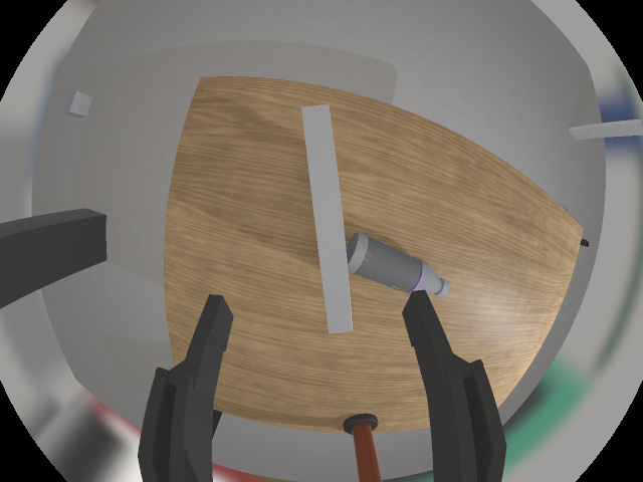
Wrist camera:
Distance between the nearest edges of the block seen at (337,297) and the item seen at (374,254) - 0.6cm
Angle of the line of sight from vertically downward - 11°
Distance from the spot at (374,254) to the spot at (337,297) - 12.6cm
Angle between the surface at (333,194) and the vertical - 90°
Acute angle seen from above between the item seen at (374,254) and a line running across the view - 22°
